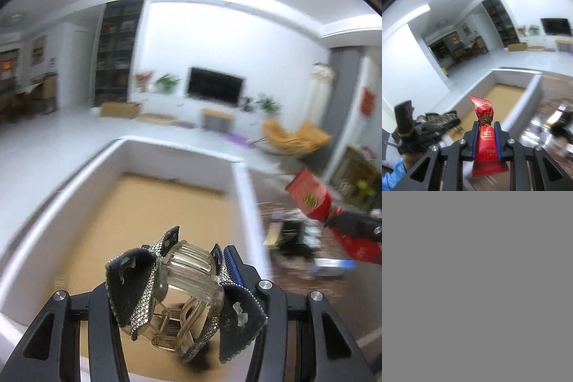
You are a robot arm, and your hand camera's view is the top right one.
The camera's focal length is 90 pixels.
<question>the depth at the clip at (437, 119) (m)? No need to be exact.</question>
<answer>0.2</answer>
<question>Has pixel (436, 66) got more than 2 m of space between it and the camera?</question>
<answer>yes</answer>
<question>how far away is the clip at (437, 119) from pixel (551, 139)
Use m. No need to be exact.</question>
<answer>0.3</answer>
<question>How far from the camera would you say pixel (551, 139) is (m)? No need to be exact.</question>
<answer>0.2</answer>
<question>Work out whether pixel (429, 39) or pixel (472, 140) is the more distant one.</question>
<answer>pixel (429, 39)</answer>
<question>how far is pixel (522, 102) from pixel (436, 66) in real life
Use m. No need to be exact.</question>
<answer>3.5</answer>
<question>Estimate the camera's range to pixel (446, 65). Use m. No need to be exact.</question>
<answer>4.5</answer>
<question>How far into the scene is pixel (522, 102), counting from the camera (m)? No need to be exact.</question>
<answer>0.3</answer>
